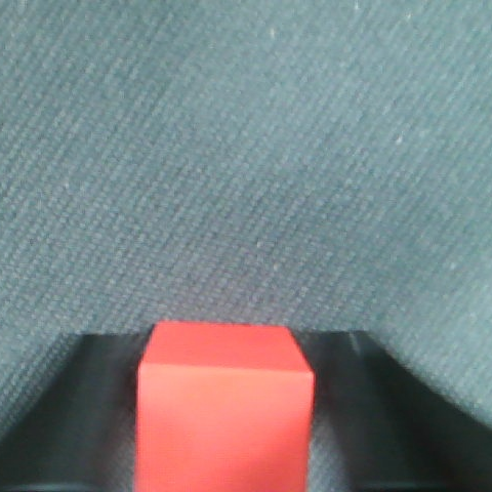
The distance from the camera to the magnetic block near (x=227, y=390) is 3.5 inches.
